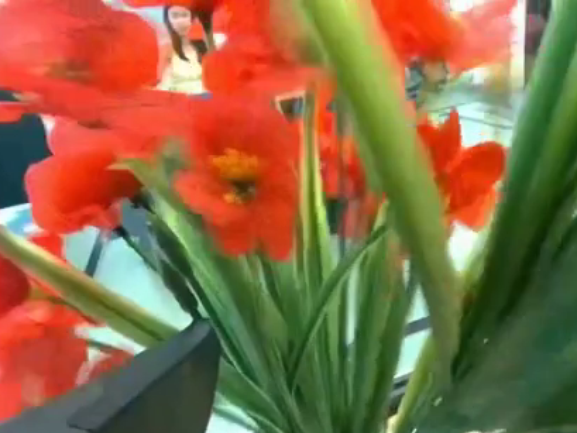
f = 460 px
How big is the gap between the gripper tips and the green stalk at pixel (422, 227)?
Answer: Approximately 3.8 centimeters
